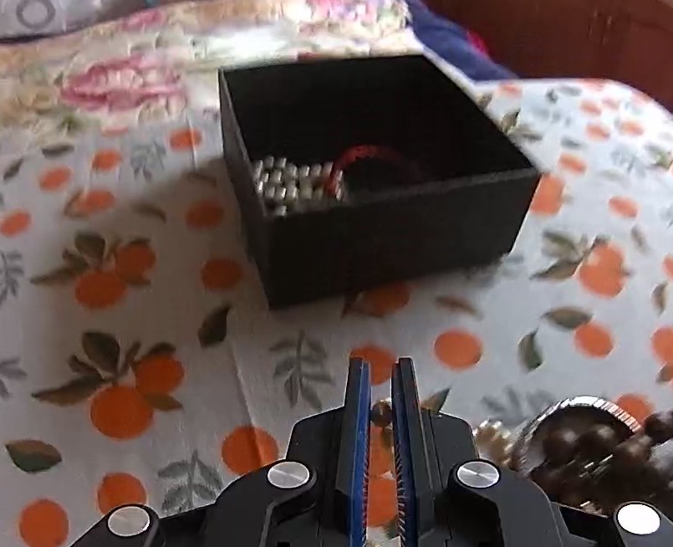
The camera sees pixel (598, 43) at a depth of 128cm.
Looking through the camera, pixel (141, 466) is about 17cm away.
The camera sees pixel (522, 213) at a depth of 23cm.
